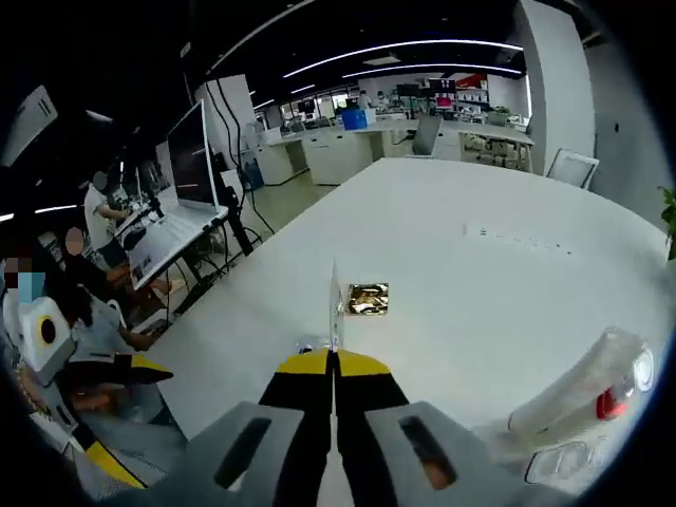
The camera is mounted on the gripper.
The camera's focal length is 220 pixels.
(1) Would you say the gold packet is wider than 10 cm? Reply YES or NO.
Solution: NO
